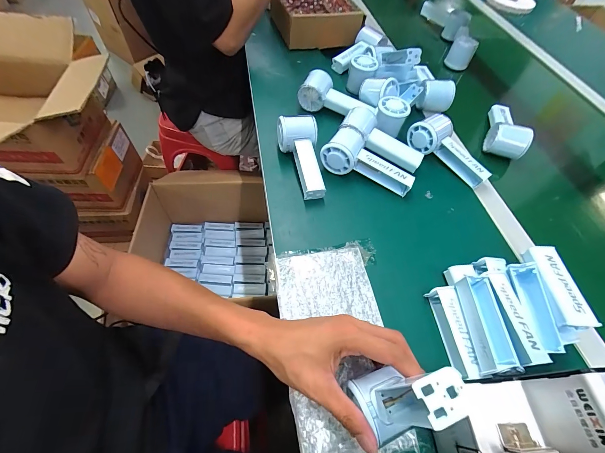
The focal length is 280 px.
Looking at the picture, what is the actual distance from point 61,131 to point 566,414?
0.920m

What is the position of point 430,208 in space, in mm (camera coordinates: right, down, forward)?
(209, -29, 453)

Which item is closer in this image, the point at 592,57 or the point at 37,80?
the point at 37,80

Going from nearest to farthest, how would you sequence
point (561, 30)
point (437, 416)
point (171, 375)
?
point (437, 416)
point (171, 375)
point (561, 30)

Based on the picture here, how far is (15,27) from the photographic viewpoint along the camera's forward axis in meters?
0.625

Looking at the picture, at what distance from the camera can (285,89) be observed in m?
0.694

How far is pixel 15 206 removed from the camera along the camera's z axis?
0.743 feet

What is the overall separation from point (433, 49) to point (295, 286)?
897mm

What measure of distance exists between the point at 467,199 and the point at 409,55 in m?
0.299

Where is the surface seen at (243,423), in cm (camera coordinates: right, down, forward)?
(-12.1, 40.7, 57.5)

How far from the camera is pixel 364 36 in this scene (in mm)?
667

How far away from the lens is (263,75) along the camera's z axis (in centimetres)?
66.6

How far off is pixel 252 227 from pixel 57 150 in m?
0.565

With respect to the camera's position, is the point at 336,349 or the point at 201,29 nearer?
the point at 336,349

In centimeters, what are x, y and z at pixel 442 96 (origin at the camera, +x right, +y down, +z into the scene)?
(28.5, -26.3, 56.5)

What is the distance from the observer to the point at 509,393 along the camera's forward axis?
237 millimetres

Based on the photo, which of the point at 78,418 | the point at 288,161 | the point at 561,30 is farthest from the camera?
the point at 561,30

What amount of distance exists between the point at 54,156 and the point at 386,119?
71.4 cm

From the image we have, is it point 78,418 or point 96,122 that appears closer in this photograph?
point 78,418

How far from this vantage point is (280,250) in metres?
0.386

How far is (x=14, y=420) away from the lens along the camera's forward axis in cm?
20.5

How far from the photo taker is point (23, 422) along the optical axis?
212 millimetres

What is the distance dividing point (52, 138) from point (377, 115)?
0.682m
